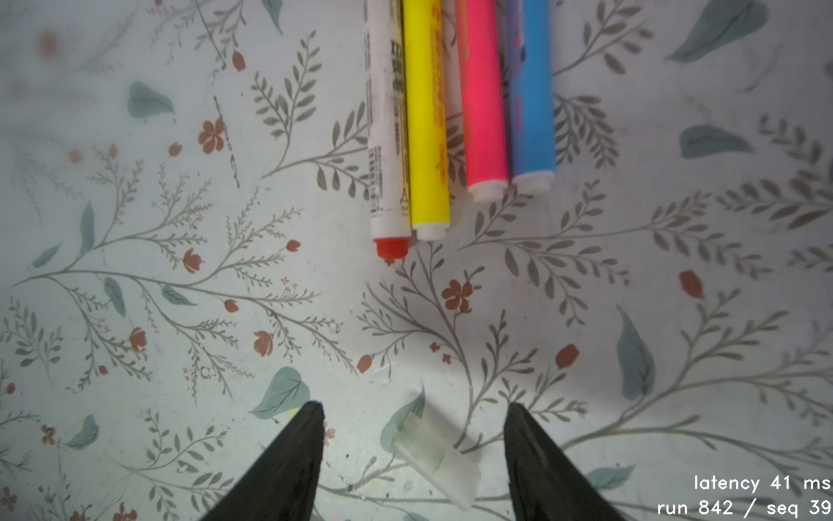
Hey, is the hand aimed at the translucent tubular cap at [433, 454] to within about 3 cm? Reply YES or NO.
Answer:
NO
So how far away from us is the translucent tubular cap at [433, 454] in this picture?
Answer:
Approx. 12.6 cm
